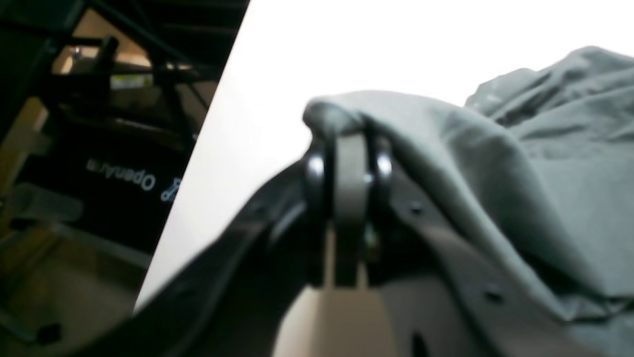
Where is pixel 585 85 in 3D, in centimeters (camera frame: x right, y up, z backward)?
(21.9, 7.5, -29.2)

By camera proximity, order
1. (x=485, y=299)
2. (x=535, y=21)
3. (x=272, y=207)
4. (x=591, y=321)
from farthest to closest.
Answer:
(x=535, y=21)
(x=591, y=321)
(x=272, y=207)
(x=485, y=299)

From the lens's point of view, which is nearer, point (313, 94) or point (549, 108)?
point (549, 108)

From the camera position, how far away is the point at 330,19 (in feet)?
1.444

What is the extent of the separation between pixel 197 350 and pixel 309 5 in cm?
46.5

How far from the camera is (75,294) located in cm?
154.2

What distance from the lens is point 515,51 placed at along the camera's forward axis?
0.356 meters

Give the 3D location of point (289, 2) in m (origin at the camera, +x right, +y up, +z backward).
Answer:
(-0.033, 0.219, -0.469)

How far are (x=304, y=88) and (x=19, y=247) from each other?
1860mm

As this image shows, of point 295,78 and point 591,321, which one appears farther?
point 295,78

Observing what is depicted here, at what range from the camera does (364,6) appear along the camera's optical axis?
430mm

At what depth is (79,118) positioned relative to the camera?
3.877ft

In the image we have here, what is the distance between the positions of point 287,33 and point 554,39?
0.288 meters

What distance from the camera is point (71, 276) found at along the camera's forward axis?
5.177 ft

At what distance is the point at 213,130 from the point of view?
0.448 meters

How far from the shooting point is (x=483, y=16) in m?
0.378

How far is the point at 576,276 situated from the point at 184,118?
32.21 inches

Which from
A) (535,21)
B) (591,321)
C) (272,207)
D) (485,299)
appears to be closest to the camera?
(485,299)

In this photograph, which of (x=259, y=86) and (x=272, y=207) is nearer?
(x=272, y=207)

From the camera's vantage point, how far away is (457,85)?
1.199 feet

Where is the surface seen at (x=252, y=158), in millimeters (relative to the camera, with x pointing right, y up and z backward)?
(-70, 23, -420)

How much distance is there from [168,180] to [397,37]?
838 millimetres

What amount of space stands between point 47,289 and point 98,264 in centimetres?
25.3
